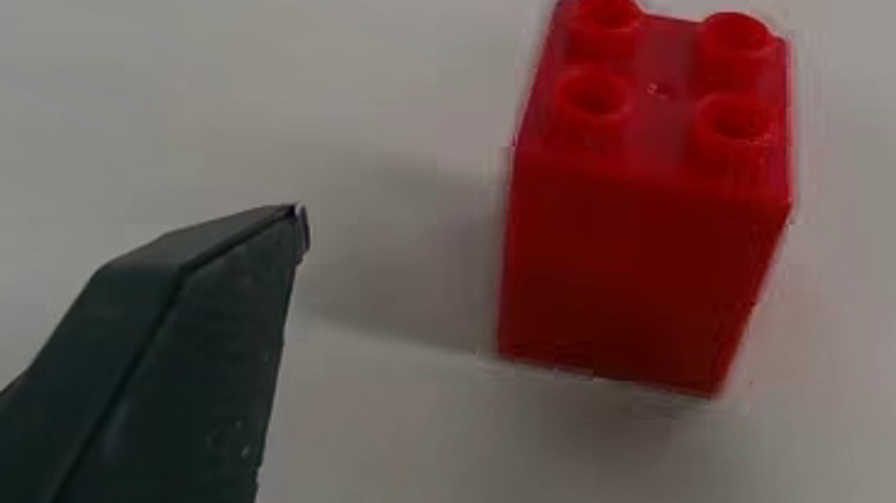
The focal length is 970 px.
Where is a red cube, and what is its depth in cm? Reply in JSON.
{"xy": [653, 196], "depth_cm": 10.7}
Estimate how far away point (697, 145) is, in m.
0.106
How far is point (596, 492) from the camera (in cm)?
12.1
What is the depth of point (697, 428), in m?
0.128
